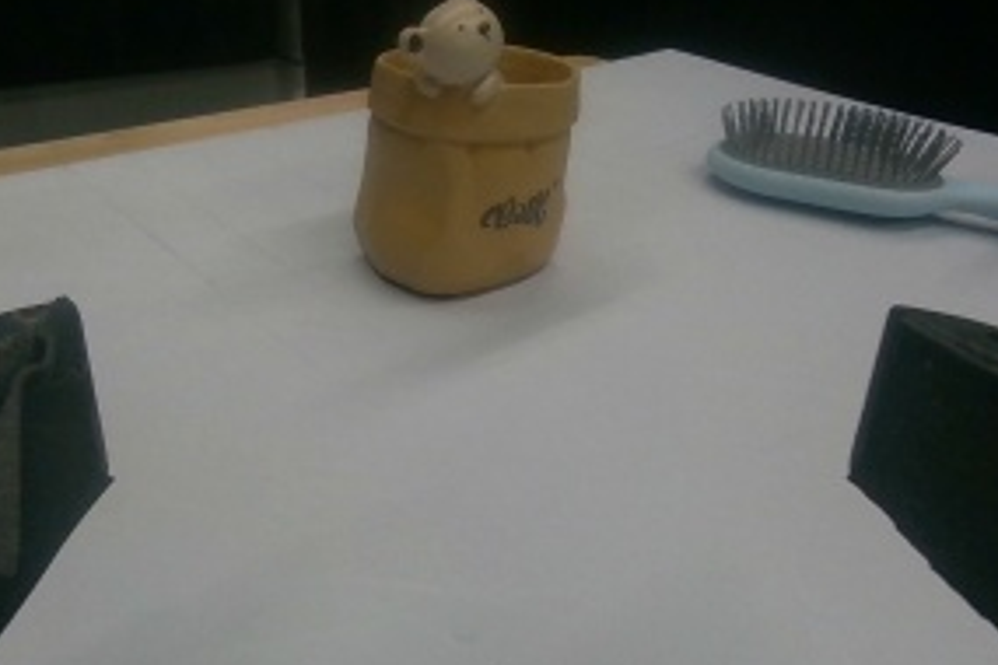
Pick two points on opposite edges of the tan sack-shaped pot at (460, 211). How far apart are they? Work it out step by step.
Physical span ≈ 7.3 cm
Edges: (365, 157), (560, 181)
Span in pixels = √((560 − 365)² + (181 − 157)²) = 196 px
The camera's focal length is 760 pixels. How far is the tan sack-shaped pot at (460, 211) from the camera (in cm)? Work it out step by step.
Depth = focal length × physical span / span in pixels = 760 × 7.3 / 196 = 28.3 cm
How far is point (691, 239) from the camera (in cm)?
35.1
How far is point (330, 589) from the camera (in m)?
0.177
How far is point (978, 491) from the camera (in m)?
0.079
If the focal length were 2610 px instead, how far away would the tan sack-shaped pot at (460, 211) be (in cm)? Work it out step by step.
Depth = focal length × physical span / span in pixels = 2610 × 7.3 / 196 = 97.2 cm
